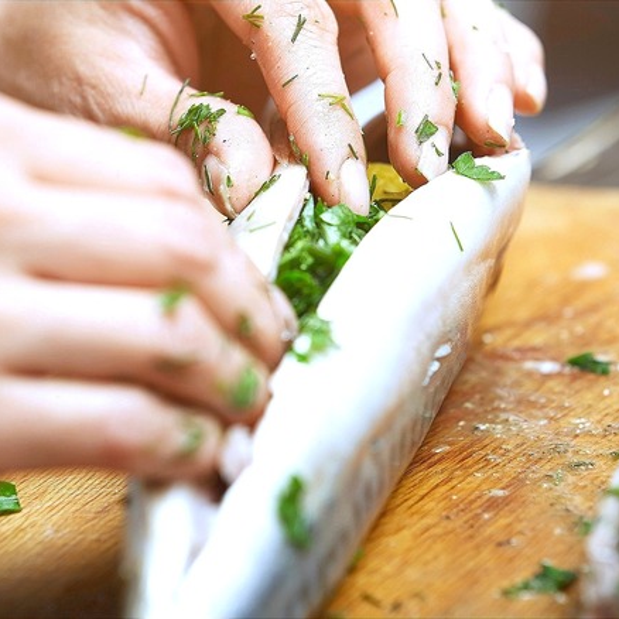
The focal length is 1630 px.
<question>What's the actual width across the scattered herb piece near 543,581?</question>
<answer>0.7cm.</answer>
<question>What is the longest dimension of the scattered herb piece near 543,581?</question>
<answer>1.6cm.</answer>
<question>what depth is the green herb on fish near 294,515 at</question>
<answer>32.6cm.</answer>
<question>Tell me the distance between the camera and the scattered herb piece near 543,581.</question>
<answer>34.9cm.</answer>
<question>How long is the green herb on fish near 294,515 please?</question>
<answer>1.5cm.</answer>
